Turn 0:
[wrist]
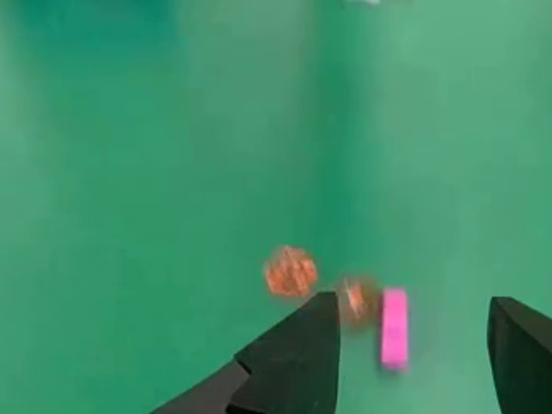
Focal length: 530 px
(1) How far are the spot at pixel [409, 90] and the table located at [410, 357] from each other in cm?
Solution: 17.4
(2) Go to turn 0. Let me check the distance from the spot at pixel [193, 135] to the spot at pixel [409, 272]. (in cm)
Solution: 14.8
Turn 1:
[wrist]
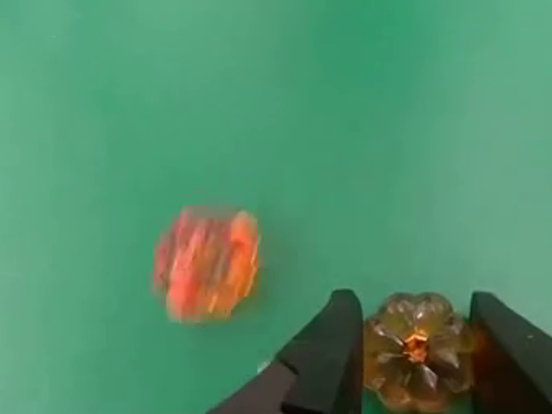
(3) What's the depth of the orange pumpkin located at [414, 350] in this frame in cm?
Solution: 10.4
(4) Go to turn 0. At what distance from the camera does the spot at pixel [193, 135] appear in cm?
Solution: 31.8
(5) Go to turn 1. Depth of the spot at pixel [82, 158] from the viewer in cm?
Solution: 16.4
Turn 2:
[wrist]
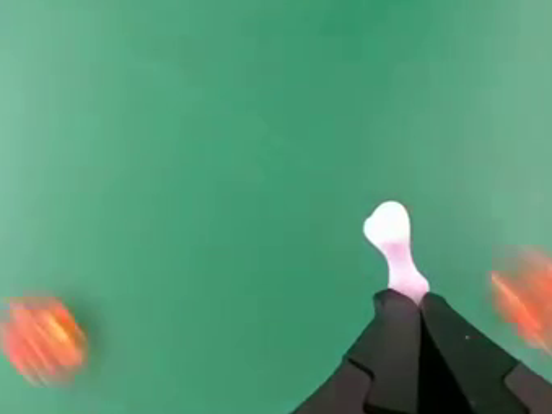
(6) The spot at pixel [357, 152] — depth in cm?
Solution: 19.0
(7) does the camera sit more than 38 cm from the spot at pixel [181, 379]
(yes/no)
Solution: No.
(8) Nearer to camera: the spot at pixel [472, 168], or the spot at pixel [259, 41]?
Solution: spot at pixel [472, 168]
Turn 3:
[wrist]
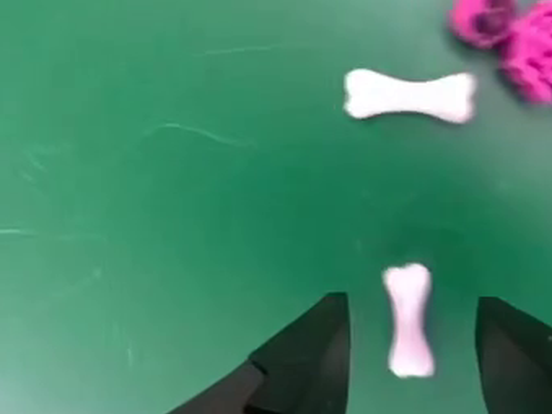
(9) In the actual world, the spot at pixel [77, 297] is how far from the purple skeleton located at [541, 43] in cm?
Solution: 10.8
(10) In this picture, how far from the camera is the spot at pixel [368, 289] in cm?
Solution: 11.0
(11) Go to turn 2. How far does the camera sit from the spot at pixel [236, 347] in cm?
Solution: 18.8
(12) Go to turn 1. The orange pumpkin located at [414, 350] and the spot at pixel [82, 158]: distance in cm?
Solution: 11.1
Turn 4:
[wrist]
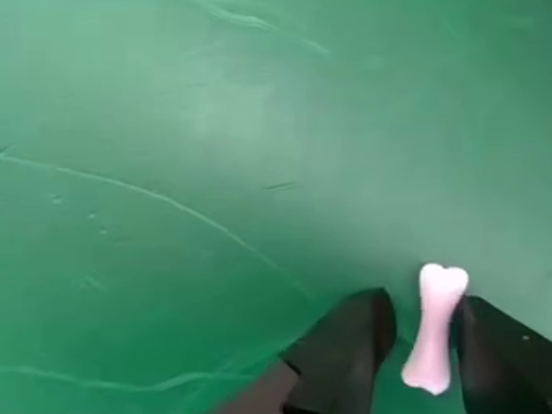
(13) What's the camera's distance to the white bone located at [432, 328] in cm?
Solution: 8.9
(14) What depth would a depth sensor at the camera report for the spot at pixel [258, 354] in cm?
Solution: 9.1
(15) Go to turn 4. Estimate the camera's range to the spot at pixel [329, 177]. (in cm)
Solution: 9.1
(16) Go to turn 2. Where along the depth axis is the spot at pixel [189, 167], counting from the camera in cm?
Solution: 20.6
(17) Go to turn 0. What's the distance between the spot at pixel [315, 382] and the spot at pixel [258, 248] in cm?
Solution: 19.0
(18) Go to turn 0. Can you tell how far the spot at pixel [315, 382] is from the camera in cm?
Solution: 8.2
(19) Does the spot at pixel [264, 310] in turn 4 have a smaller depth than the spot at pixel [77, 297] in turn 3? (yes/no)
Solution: Yes.
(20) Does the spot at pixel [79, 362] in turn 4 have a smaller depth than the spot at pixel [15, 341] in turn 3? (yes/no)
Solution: Yes.
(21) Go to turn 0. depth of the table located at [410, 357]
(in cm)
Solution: 23.0
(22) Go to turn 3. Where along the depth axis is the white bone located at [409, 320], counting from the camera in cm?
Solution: 10.8
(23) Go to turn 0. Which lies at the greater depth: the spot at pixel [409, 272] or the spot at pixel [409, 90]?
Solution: spot at pixel [409, 90]
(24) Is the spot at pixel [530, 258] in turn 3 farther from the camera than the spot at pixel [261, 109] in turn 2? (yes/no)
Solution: No.
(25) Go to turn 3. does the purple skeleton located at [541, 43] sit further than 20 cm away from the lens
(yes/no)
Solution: No.
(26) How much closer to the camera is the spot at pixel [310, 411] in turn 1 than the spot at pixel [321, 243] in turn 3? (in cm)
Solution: 5.0
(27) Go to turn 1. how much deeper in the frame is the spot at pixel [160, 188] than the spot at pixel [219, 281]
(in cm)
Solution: 2.5
